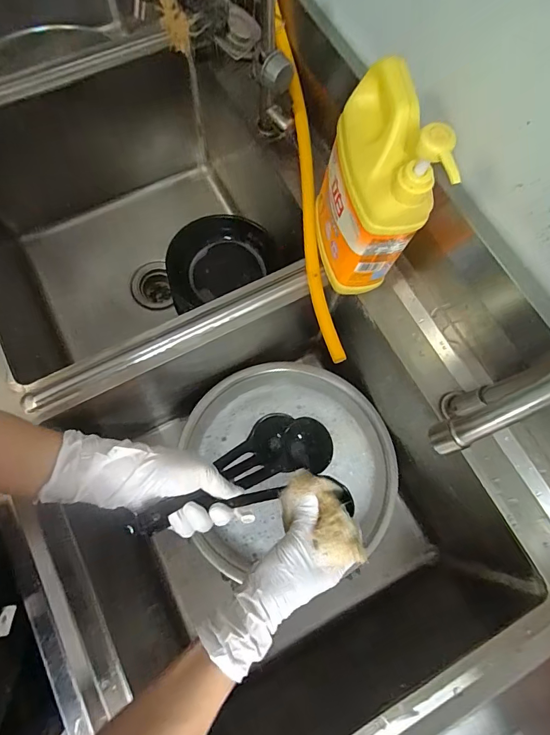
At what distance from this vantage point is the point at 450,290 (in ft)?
1.740

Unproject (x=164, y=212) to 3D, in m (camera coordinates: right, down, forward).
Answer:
(-0.251, -0.348, 0.894)

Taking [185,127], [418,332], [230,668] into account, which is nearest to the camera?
[230,668]

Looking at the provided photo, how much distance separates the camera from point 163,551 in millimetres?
695

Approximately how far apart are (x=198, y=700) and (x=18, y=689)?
269 millimetres

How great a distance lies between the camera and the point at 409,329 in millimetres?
544

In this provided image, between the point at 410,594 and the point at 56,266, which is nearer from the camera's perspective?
the point at 410,594

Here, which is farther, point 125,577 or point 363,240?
point 125,577

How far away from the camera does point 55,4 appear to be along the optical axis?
1.009m

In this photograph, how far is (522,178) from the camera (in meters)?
0.408

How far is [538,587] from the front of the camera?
47.5 cm

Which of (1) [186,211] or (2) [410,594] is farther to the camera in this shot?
(1) [186,211]

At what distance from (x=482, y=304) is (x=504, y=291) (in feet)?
0.089

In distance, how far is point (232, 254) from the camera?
0.711m

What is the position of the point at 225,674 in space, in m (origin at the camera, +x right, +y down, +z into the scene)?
(-0.040, 0.248, 0.315)

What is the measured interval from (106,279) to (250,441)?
673 millimetres

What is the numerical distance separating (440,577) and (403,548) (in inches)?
3.11

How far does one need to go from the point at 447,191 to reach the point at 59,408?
554mm

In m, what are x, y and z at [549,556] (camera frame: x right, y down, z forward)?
(0.308, 0.214, 0.458)

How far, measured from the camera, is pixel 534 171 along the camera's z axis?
396 mm

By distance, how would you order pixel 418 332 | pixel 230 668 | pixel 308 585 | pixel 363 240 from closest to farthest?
pixel 230 668 < pixel 308 585 < pixel 363 240 < pixel 418 332

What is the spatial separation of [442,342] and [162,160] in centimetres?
75.5

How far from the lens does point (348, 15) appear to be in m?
0.529
